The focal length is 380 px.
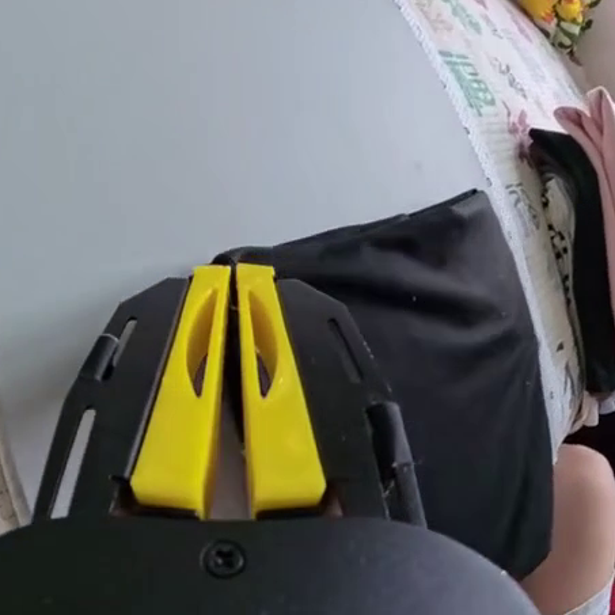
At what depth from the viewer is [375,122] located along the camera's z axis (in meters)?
0.306

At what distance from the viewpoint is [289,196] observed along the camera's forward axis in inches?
9.53

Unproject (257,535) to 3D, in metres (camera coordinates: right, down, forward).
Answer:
(-0.006, 0.035, 0.053)

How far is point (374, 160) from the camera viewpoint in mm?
294

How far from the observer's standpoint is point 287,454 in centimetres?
7.2

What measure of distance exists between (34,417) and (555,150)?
67.2 cm

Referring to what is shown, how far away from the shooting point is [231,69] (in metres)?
0.235

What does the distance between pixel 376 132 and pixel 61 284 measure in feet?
0.885

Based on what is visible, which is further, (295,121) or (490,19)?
(490,19)

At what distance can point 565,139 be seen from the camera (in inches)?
19.19

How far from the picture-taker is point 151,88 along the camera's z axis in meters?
0.200

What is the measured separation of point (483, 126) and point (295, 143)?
34.0 cm

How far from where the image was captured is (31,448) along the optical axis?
0.466ft

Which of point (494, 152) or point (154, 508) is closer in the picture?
point (154, 508)

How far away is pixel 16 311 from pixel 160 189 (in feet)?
0.337

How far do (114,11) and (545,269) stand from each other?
0.563m

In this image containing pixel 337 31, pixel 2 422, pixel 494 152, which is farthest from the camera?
pixel 494 152

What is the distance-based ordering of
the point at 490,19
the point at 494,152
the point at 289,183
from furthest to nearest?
1. the point at 490,19
2. the point at 494,152
3. the point at 289,183

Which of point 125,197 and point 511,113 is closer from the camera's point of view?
point 125,197

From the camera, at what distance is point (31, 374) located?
0.483 ft

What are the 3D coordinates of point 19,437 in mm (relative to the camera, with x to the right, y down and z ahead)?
(-130, 66, 140)

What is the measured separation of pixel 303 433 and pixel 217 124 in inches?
8.35

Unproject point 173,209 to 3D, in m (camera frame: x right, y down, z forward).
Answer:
(-0.074, -0.054, 0.198)
